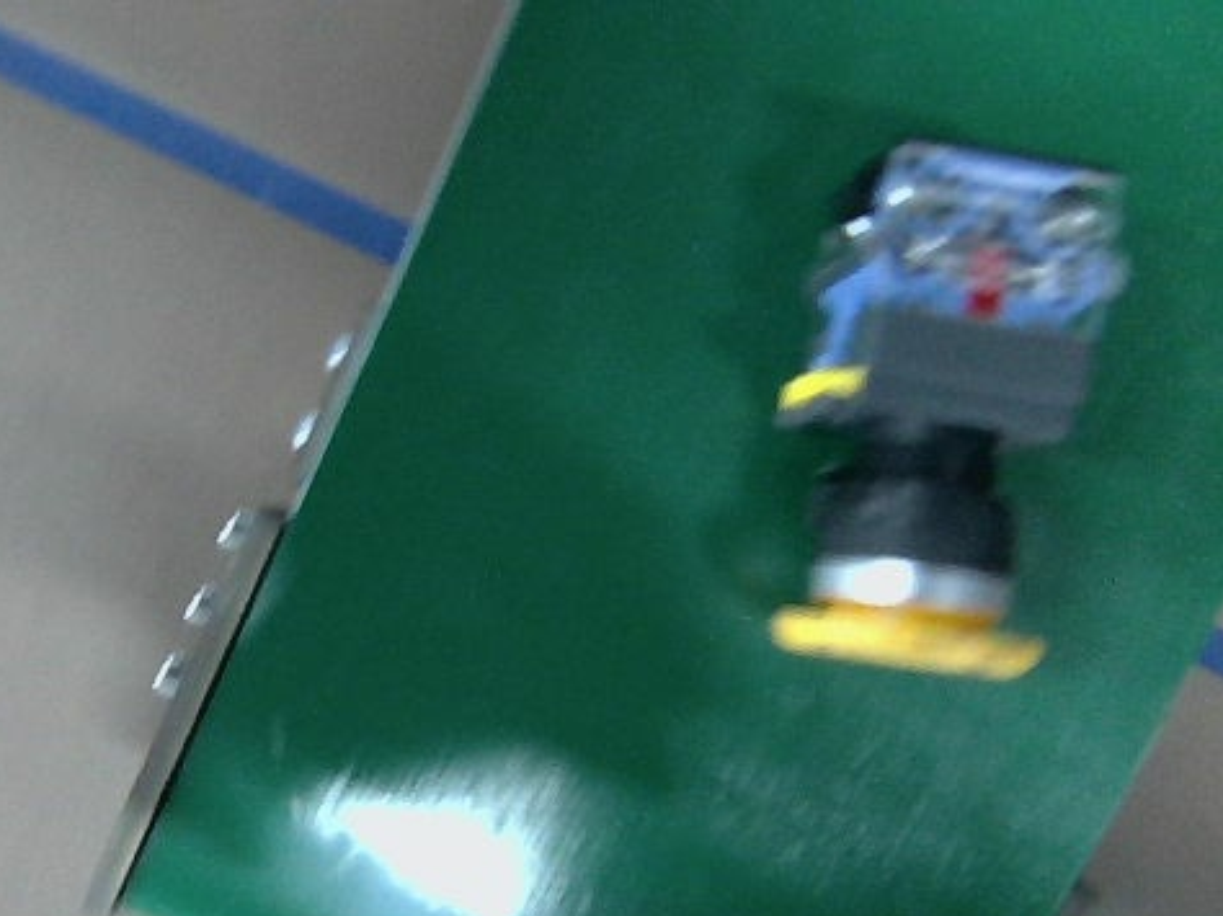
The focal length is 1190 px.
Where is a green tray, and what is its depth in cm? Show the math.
Position in the image: (512, 788)
Opposite edges: (386, 320), (1183, 675)
Size in pixels = sqrt((1183 - 386)^2 + (675 - 320)^2) = 872 px
Real size: about 14.8 cm
Depth = focal length * real size / size in pixels = 1190 * 14.8 / 872 = 20.2 cm
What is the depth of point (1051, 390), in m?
0.188
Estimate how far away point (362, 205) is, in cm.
26.2
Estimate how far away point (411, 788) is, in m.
0.205
